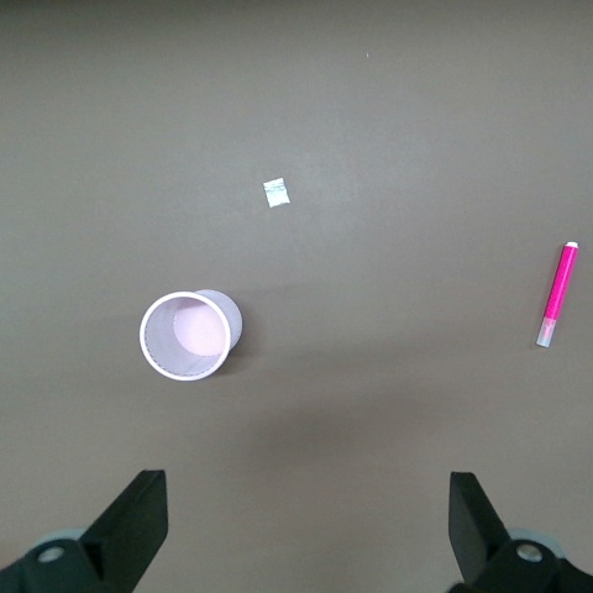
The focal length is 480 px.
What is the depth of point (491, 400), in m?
0.595
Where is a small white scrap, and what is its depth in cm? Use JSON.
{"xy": [276, 190], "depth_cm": 55.4}
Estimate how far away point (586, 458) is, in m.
0.610
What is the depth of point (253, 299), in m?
0.566
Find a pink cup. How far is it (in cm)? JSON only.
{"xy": [190, 335], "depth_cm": 54.8}
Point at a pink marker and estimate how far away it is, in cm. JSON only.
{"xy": [557, 293], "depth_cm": 57.6}
